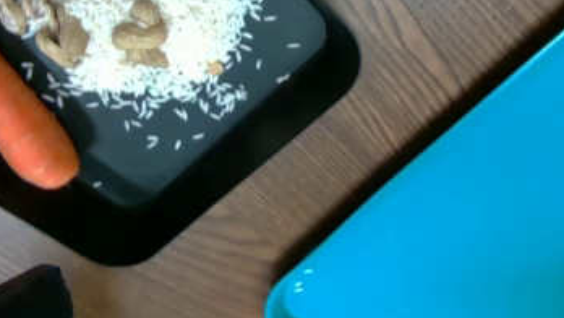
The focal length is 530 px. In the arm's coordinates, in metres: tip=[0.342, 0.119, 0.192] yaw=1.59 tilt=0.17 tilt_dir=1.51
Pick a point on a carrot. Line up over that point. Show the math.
Carrot: pixel (25, 132)
Where the gripper would land: (258, 2)
Offset right in the picture ≈ -0.118 m
Offset up in the picture ≈ -0.055 m
Picture right, in the arm's axes = (cos(yaw), sin(yaw)) = (cos(1.59), sin(1.59)) = (-0.019, 1.000)
Picture up, in the arm's axes = (-sin(yaw), cos(yaw)) = (-1.000, -0.019)
Move = offset right × picture right + offset up × picture up = -0.118 × (-0.019, 1.000) + (-0.055) × (-1.000, -0.019) = (0.057, -0.117) m
Target = tip + move = (0.342, 0.119) + (0.057, -0.117) = (0.399, 0.002) m
Distance to move = √(0.057² + (-0.117)²) = 0.130 m
Already lined up (within 0.02 m)? 0.130 ≥ 0.02, so no
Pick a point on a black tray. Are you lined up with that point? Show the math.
Black tray: pixel (141, 193)
Where the gripper would land: (258, 2)
Offset right in the picture ≈ -0.075 m
Offset up in the picture ≈ -0.117 m
Picture right, in the arm's axes = (cos(yaw), sin(yaw)) = (cos(1.59), sin(1.59)) = (-0.019, 1.000)
Picture up, in the arm's axes = (-sin(yaw), cos(yaw)) = (-1.000, -0.019)
Move = offset right × picture right + offset up × picture up = -0.075 × (-0.019, 1.000) + (-0.117) × (-1.000, -0.019) = (0.118, -0.073) m
Target = tip + move = (0.342, 0.119) + (0.118, -0.073) = (0.460, 0.046) m
Distance to move = √(0.118² + (-0.073)²) = 0.139 m
Lined up (within 0.02 m)? 0.139 ≥ 0.02, so no
